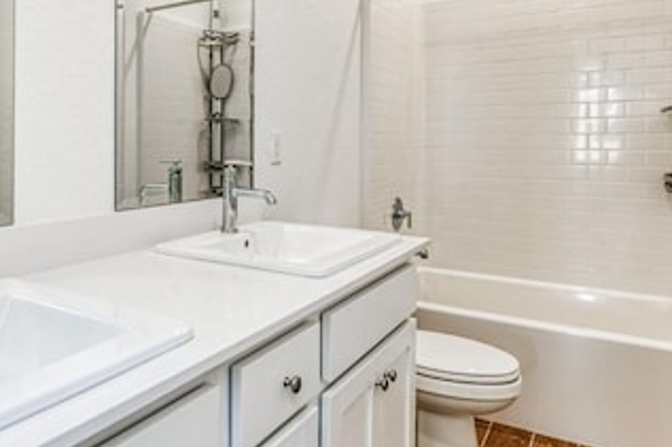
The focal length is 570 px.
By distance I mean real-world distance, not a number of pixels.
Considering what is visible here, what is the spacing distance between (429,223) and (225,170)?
2.04 metres

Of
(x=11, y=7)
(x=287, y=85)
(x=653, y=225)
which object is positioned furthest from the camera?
(x=653, y=225)

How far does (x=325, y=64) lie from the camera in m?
2.25

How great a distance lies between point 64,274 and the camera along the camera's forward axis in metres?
1.06

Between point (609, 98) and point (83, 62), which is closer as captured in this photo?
point (83, 62)

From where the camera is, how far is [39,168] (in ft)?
3.47

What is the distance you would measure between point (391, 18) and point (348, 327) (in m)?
2.04

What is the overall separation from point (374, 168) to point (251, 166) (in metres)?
1.06

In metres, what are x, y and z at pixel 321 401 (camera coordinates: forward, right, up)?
(1.13, -0.04, -0.33)

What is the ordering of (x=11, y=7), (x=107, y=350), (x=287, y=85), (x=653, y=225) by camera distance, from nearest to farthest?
1. (x=107, y=350)
2. (x=11, y=7)
3. (x=287, y=85)
4. (x=653, y=225)

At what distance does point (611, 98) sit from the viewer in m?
2.97

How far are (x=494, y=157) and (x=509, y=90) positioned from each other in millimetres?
372

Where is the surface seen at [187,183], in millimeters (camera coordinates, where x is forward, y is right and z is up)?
(1515, -416, 114)

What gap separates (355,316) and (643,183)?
7.37 feet

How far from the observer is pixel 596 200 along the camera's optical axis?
120 inches

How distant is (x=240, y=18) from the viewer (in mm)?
1653

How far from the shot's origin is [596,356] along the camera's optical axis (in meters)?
2.40

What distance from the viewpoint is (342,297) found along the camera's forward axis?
1.17 m

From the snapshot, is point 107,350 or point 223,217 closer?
point 107,350

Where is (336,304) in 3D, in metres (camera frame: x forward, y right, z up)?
(1.16, -0.01, -0.15)

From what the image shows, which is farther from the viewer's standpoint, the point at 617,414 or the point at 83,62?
the point at 617,414

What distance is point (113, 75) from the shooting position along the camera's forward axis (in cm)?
120

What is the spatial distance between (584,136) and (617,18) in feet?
1.96
